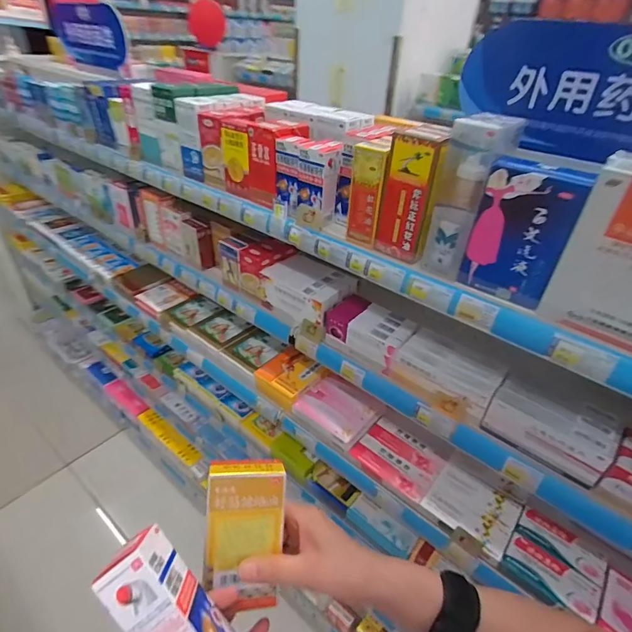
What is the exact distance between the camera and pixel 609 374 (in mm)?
446

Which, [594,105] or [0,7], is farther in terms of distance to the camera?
[0,7]

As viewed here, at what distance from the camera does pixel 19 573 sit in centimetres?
128.8

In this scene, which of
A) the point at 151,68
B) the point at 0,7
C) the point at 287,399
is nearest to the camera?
the point at 287,399

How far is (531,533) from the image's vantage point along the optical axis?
0.684 meters

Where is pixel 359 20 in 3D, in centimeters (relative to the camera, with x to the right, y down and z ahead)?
(17.6, -121.1, 164.6)

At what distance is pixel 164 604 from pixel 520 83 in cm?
73.2

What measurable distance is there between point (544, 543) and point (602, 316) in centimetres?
45.0

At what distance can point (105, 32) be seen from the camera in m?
1.105

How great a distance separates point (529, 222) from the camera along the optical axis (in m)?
0.451

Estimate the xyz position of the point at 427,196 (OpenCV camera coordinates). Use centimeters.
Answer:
(14.3, -15.3, 51.5)

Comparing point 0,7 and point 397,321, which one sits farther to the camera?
point 0,7

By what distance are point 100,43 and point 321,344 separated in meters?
1.079

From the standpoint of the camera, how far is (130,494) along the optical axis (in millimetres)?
1555

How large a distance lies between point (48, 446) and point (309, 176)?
1809mm

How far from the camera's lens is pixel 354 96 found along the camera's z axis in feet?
6.082

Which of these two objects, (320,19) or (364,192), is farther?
(320,19)

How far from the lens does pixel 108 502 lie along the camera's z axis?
4.929ft

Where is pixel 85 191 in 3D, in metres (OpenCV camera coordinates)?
(-0.652, -0.350, 1.134)

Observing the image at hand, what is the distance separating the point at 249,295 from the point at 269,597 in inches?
23.09

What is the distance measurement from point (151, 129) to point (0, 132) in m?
1.165

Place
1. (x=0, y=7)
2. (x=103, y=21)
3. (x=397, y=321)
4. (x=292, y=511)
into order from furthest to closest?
(x=0, y=7)
(x=103, y=21)
(x=397, y=321)
(x=292, y=511)

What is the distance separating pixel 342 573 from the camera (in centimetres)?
35.4
